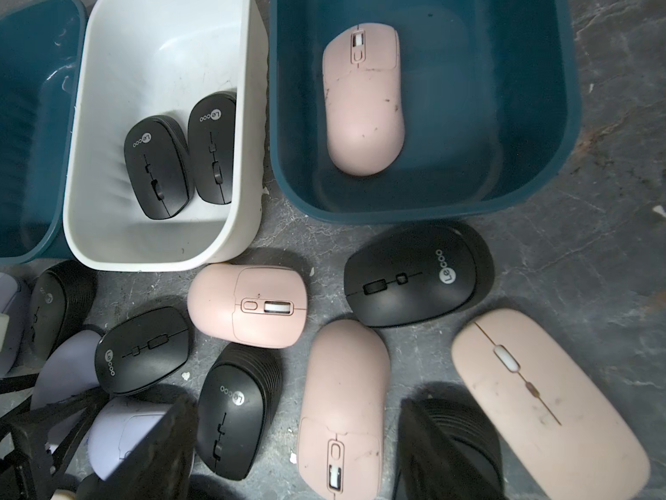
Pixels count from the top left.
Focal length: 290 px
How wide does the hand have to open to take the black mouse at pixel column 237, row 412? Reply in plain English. 5.9 cm, roughly.
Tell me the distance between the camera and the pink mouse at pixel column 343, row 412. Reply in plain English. Close to 18.6 cm.
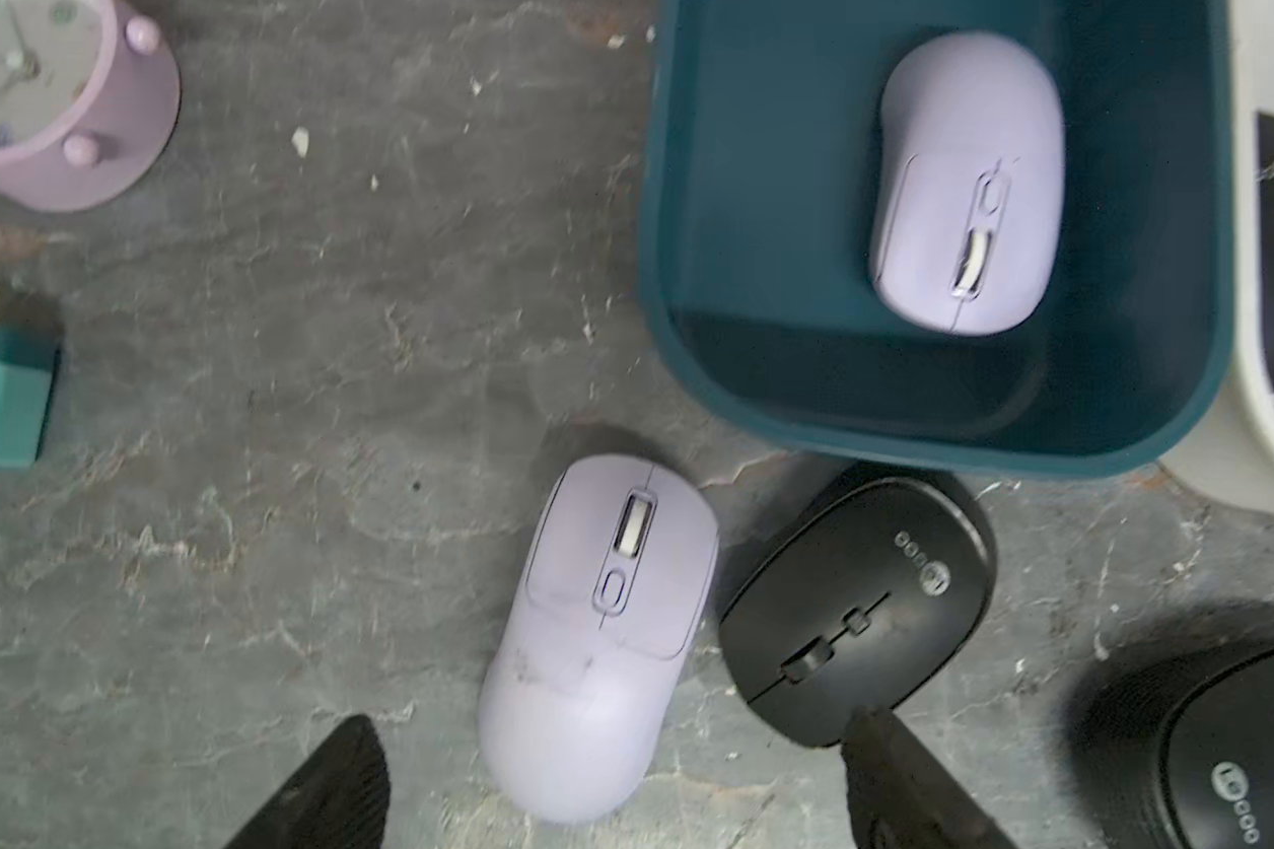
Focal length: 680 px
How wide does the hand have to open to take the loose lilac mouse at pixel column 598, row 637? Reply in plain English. 5.4 cm, roughly.
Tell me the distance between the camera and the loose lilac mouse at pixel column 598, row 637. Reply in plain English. Close to 20.1 cm.
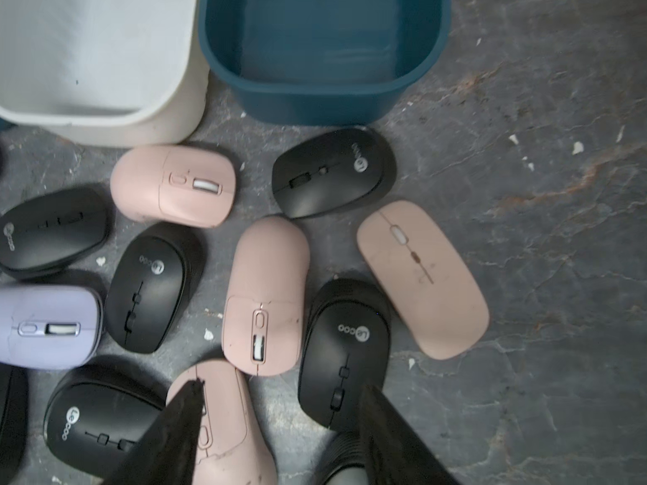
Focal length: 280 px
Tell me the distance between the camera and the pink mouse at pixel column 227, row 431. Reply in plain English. Close to 18.7 cm.
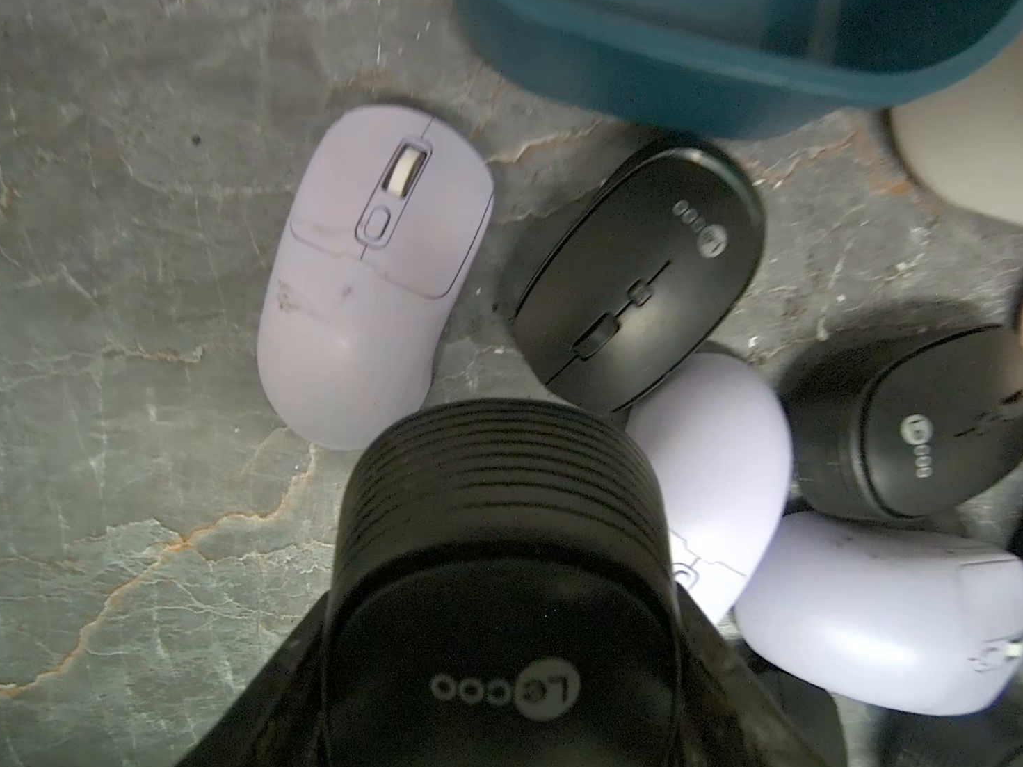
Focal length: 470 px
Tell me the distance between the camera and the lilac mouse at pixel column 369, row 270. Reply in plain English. Close to 13.6 cm.
